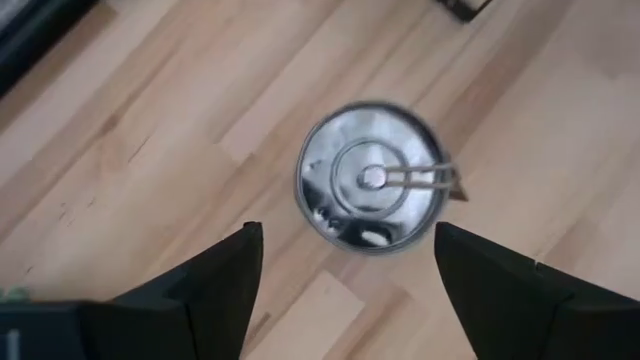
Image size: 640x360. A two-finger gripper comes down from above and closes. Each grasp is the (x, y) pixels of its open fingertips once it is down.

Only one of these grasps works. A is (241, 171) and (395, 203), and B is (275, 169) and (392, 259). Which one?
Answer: B

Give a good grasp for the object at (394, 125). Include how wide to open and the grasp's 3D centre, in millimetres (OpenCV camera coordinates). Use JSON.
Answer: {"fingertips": [[342, 104], [382, 257]], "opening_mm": 90, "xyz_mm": [23, -2, 185]}

